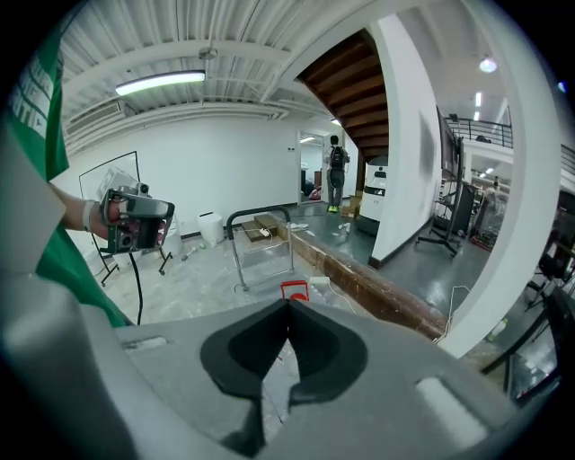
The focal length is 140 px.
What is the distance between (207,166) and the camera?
2.363 metres

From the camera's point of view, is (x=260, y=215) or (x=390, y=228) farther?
(x=260, y=215)

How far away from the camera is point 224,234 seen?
2.730 m

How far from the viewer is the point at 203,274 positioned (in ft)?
5.151

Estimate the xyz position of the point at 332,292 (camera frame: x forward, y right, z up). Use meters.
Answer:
(1.277, 0.464, -0.609)

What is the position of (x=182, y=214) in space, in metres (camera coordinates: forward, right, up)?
(2.443, -2.212, 0.392)

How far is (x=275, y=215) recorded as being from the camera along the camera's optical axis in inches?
118.45

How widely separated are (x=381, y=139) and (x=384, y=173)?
118.2 cm

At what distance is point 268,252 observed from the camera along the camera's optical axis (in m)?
1.107

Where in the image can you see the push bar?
[260,216]

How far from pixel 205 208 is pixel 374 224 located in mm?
3127

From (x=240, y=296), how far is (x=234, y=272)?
63.8cm

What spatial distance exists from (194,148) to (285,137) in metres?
2.064

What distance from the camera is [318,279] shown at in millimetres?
1433

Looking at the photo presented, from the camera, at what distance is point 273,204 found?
3406mm

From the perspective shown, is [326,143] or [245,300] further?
[326,143]

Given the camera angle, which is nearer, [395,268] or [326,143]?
[395,268]

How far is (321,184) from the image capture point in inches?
164.44
